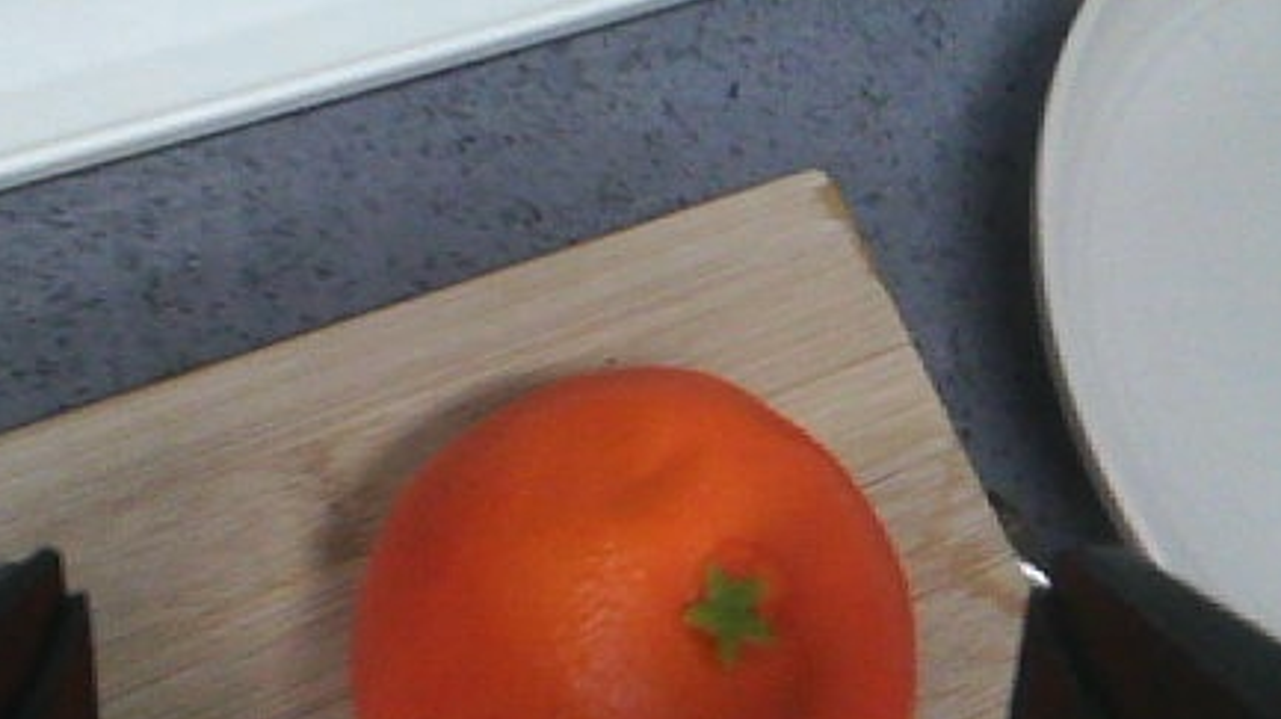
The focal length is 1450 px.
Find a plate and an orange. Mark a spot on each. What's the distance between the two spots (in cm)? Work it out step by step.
Plate: pixel (1270, 170), depth ≈ 27.9 cm
Orange: pixel (637, 649), depth ≈ 16.5 cm
Gap in the image plane ≈ 14.3 cm
Depth gap = 27.9 − 16.5 = 11.4 cm
Straight-line distance = √(gap in the image plane² + depth gap²) = √(14.3² + 11.4²) = 18.3 cm
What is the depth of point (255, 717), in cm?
20.3
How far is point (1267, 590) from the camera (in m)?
0.249
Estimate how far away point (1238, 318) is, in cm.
26.8
